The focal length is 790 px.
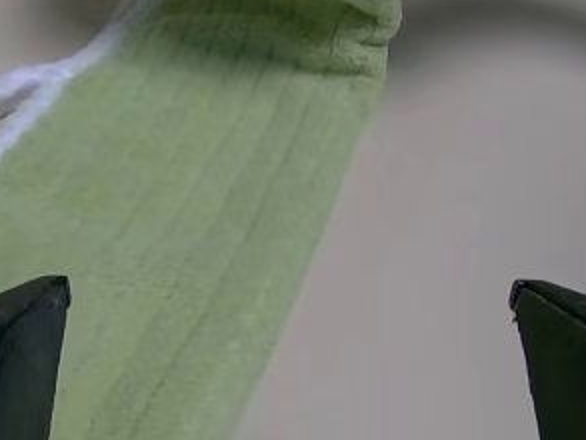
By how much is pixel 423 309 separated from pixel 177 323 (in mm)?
85

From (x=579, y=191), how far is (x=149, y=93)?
0.587 ft

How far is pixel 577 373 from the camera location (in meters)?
0.103

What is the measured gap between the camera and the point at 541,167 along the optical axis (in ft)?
1.120

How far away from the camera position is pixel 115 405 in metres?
0.200

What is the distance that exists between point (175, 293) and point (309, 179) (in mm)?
83

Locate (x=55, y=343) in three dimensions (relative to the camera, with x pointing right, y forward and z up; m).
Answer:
(-0.035, 0.112, -0.018)

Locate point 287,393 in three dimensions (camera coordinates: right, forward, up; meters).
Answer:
(-0.002, 0.227, -0.050)

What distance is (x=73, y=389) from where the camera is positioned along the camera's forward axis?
201mm

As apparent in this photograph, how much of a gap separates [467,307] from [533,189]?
8.1 centimetres

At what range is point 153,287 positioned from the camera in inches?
9.17

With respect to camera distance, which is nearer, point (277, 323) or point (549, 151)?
point (277, 323)

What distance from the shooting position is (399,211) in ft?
0.977

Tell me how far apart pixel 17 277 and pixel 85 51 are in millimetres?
124

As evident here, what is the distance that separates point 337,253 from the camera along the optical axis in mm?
273

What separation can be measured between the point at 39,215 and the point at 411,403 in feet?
0.419

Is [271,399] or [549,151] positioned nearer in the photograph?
[271,399]

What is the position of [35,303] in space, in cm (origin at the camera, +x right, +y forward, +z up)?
(-3.5, 10.3, -1.1)

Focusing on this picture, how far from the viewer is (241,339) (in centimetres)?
22.9

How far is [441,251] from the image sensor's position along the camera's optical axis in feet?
0.943
